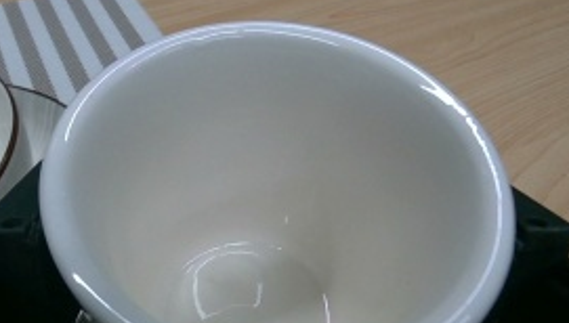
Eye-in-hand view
Input: Tell me how far into the scene the white cup at (271, 212) sits, measured from the camera.
A: 8 inches B: 3 inches C: 5 inches D: 12 inches
Output: C
Input: Is the separation between the spot at (131, 66) and the camera under 8 inches?
A: No B: Yes
Output: B
Input: How far away from the viewer does the spot at (13, 212) sit?
A: 3 inches B: 5 inches C: 2 inches
Output: A
Input: The spot at (263, 296) is less than 11 inches from camera, true?
A: No B: Yes
Output: B
Input: Which is farther from the spot the photo was taken from, the spot at (374, 248) or the spot at (483, 51)?
A: the spot at (483, 51) B: the spot at (374, 248)
Output: A
Input: Tell me if the spot at (26, 162) is nearer to the camera than 3 inches.
A: Yes B: No
Output: B
Input: At what distance from the camera does the spot at (311, 124) appear?
A: 1 inch B: 4 inches C: 3 inches D: 2 inches
Output: B
